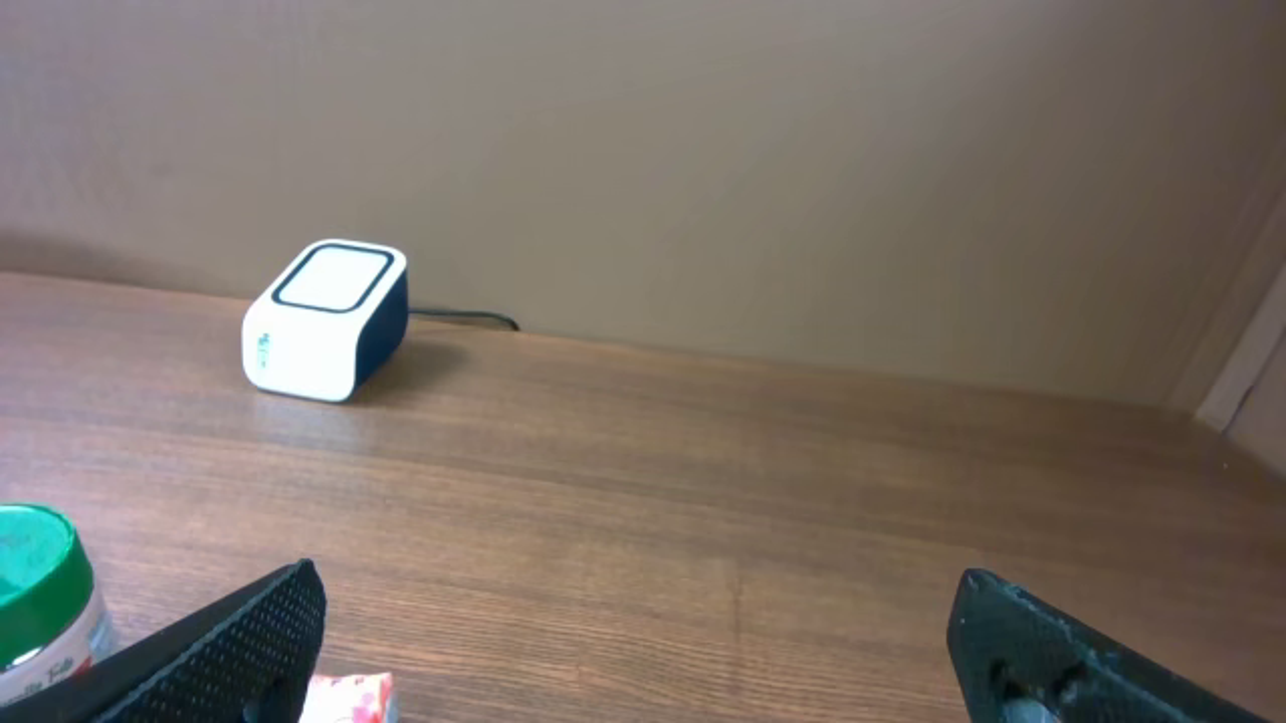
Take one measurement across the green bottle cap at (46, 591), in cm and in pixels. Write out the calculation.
Actual size ≈ 4.9 cm
Edge pixels: (46, 509), (46, 645)
Size in the image = 645 − 509 = 136 px
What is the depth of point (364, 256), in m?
0.534
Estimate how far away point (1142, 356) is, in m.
0.627
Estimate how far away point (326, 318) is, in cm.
47.4
